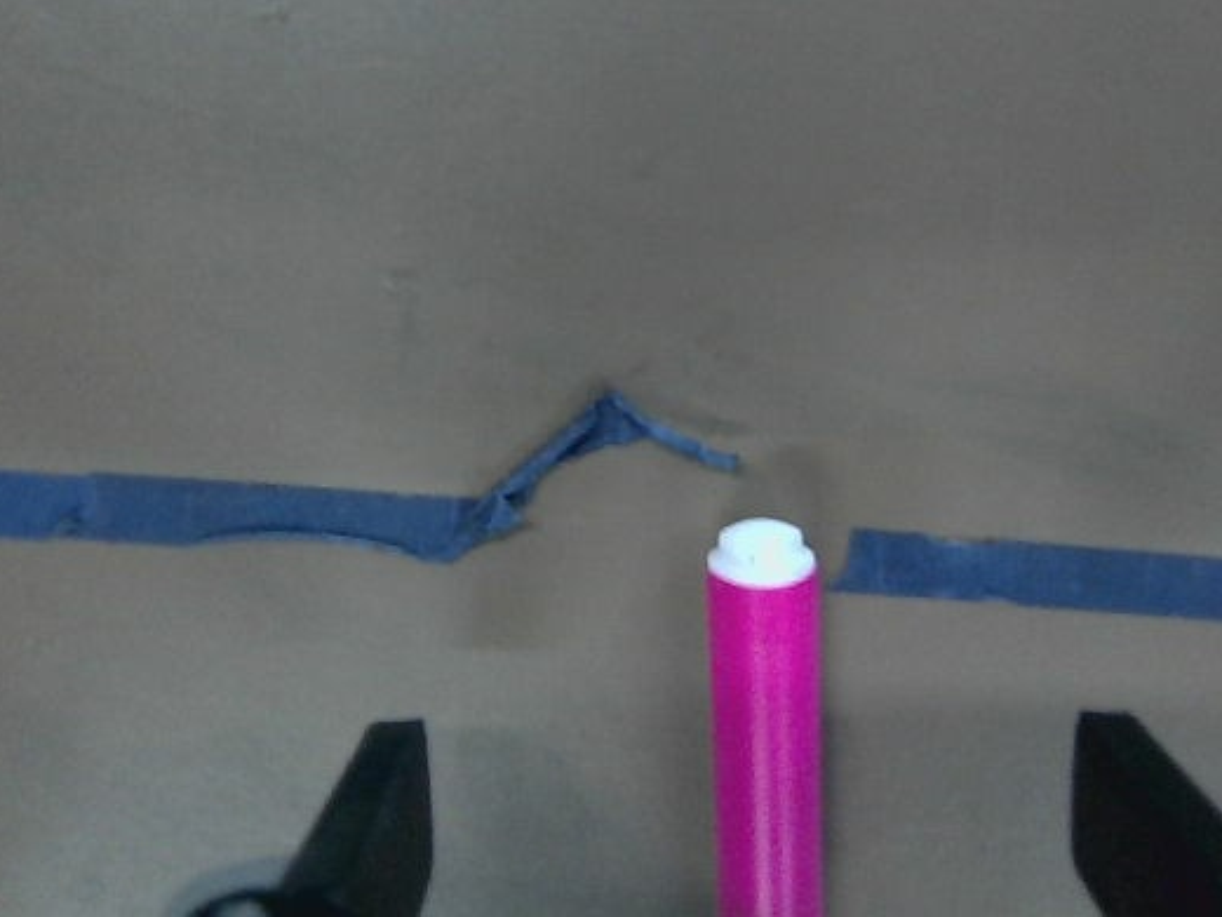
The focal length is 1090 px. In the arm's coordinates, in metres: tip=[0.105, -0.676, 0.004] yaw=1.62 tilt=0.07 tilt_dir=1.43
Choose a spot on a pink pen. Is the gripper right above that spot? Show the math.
Pink pen: at (762, 565)
Where the gripper would land: (748, 753)
Error right in the image: about 0.001 m
Error up in the image: about 0.030 m
Image right, in the arm's axes = (cos(yaw), sin(yaw)) = (cos(1.62), sin(1.62)) = (-0.049, 0.999)
Image up, in the arm's axes = (-sin(yaw), cos(yaw)) = (-0.999, -0.049)
Move = error right * image right + error up * image up = 0.001 * (-0.049, 0.999) + 0.030 * (-0.999, -0.049) = (-0.030, 0.000) m
Target = tip + move = (0.105, -0.676) + (-0.030, 0.000) = (0.075, -0.676) m
Distance to move = sqrt((-0.030)^2 + 0.000^2) = 0.030 m
Lined up (within 0.02 m)? 0.030 >= 0.02, so no
